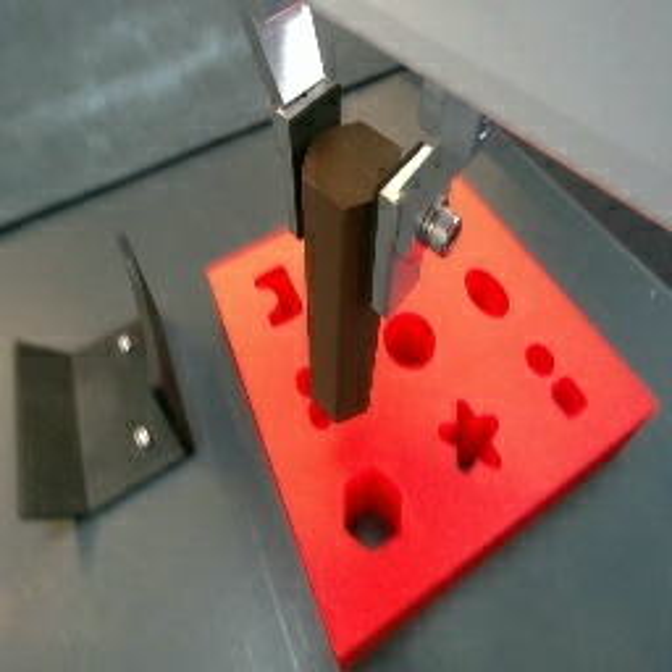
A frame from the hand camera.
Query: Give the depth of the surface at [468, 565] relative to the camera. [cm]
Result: Approximately 23.3 centimeters.
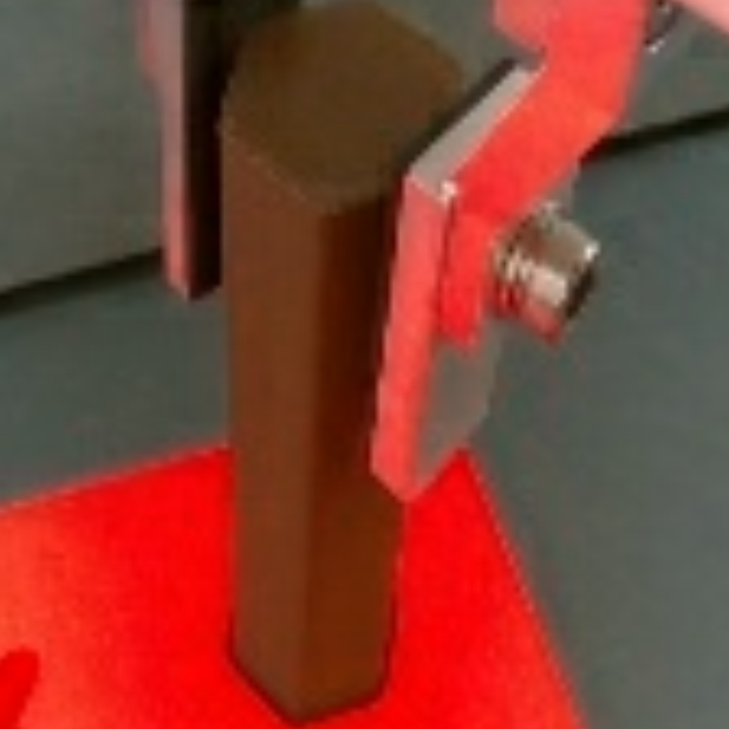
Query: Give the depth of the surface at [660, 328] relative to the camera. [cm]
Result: Approximately 32.6 centimeters.
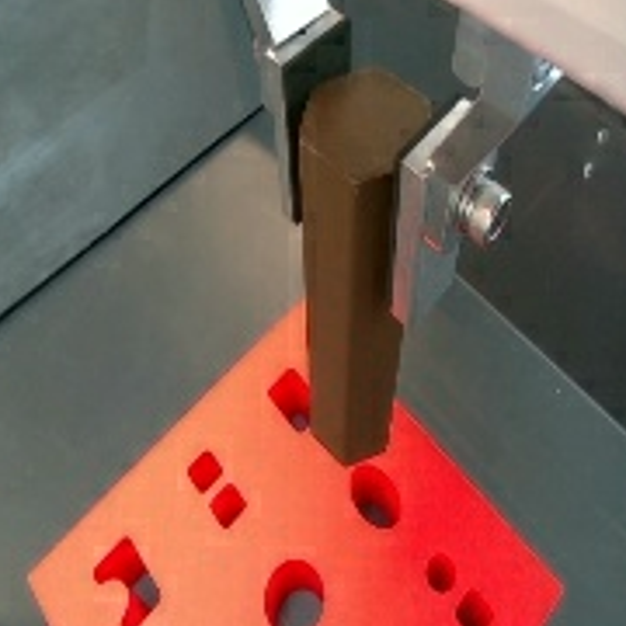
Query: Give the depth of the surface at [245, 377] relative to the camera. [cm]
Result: Approximately 38.0 centimeters.
